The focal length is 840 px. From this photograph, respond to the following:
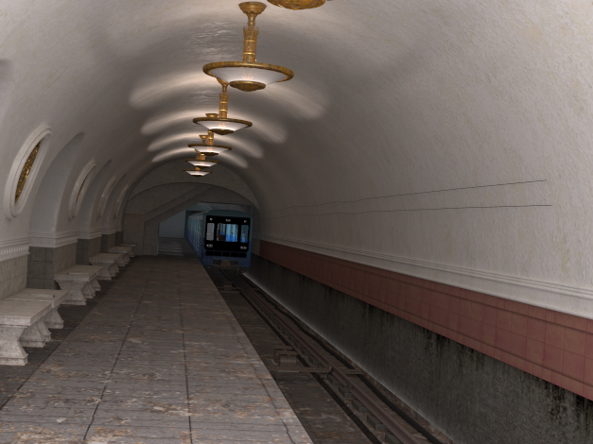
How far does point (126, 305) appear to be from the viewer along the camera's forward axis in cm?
1484

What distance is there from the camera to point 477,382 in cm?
1004

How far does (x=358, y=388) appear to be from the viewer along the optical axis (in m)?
12.8

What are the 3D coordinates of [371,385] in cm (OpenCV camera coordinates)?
(123, 271, 1394)

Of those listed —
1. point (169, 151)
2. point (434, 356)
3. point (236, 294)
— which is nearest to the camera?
point (434, 356)

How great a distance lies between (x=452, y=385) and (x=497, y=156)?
3479 millimetres

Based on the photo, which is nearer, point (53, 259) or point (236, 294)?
point (53, 259)

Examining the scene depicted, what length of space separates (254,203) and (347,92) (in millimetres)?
21649

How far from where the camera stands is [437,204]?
11196 millimetres

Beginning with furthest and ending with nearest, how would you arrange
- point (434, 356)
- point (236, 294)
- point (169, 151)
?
point (236, 294)
point (169, 151)
point (434, 356)

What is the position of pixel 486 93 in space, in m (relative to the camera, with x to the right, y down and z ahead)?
(1.84, -1.24, 8.21)

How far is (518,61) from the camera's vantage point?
722 centimetres

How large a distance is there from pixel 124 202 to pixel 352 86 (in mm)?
21764

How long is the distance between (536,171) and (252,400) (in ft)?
11.2

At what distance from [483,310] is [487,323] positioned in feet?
0.63

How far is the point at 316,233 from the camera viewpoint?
20945mm

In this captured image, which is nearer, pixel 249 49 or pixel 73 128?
pixel 249 49

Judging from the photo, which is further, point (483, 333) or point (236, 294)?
point (236, 294)

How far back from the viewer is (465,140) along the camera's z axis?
370 inches

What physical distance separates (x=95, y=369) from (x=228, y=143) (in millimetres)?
16570

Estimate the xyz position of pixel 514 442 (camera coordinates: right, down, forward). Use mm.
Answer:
(2279, 2307, 8879)

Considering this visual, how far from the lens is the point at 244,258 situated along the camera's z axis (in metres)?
35.9

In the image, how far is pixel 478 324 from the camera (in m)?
9.85
